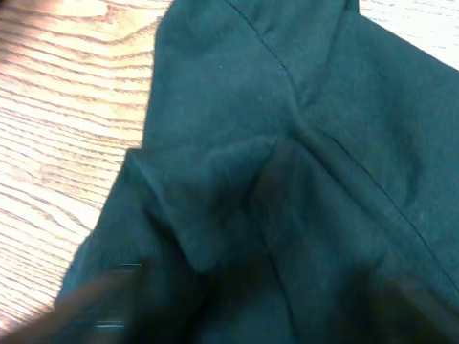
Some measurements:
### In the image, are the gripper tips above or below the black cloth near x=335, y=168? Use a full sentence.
The gripper tips appear below the black cloth near x=335, y=168 in the image.

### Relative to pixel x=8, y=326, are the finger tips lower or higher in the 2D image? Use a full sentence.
The finger tips are higher in the 2D image.

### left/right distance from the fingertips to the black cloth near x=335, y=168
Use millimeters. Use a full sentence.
For the fingers to line up with the black cloth near x=335, y=168, the hand should shift 36 mm right.

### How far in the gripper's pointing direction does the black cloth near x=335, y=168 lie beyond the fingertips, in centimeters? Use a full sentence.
In the gripper's forward direction, the gap from the tips to the black cloth near x=335, y=168 measures 6.8 cm.

